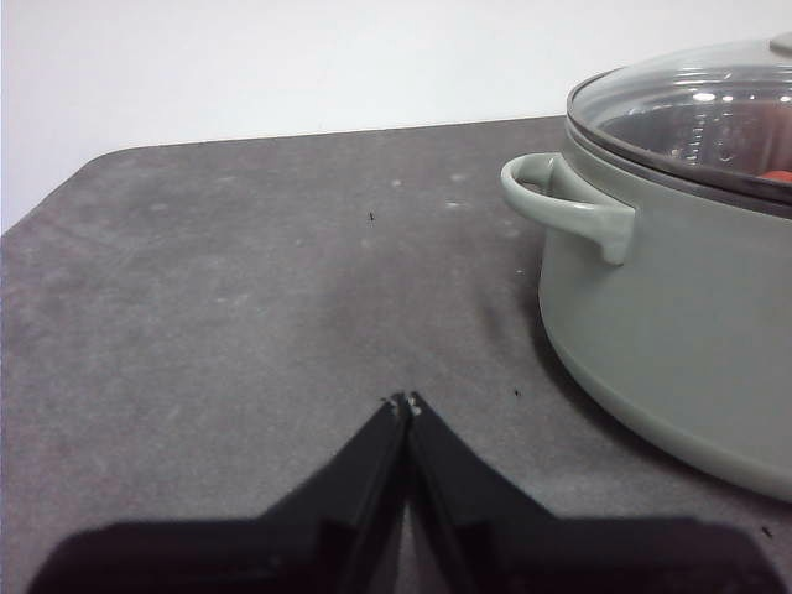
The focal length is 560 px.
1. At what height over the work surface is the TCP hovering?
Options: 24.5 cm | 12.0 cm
12.0 cm
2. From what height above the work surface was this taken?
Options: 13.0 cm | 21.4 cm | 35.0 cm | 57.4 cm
21.4 cm
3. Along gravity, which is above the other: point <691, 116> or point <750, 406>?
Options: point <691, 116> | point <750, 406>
point <691, 116>
